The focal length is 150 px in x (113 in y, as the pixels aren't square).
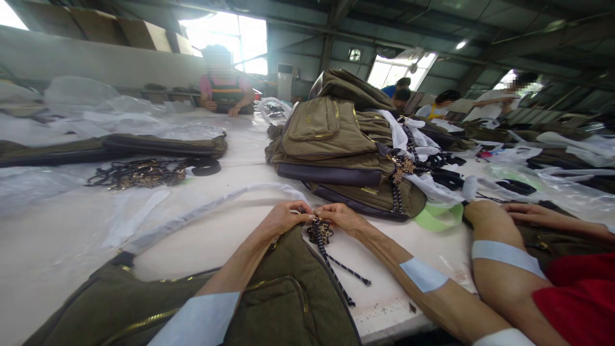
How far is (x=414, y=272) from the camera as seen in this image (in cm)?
23.9

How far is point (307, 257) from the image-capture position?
0.798 ft

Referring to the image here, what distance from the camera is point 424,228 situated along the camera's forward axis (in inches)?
15.02

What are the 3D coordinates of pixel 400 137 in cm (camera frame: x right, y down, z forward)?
(23.9, -11.9, 39.1)

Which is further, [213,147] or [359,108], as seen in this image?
[213,147]

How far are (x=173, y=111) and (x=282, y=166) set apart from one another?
136.1cm

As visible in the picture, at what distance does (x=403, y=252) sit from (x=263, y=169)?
1.639 ft

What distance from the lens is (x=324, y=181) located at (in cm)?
37.8

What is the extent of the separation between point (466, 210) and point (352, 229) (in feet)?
1.173

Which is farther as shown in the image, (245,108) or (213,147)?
(245,108)

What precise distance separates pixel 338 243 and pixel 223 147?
0.604 meters

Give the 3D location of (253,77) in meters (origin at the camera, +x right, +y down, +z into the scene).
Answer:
(-2.045, -4.692, 5.616)

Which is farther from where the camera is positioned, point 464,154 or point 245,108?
point 245,108

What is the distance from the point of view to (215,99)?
1410 millimetres

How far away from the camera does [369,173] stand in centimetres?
35.3

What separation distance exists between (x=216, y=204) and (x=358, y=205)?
0.336m

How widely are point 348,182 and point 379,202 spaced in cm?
10.7

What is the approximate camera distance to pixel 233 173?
1.712ft

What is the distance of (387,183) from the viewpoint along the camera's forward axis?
0.410 m

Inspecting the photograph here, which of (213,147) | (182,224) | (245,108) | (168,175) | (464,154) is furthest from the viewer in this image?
(245,108)

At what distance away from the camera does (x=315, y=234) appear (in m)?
0.304

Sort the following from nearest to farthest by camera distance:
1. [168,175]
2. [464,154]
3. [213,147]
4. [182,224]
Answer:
[182,224], [168,175], [213,147], [464,154]

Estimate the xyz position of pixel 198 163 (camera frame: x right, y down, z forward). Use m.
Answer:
(-0.384, -0.039, 0.524)
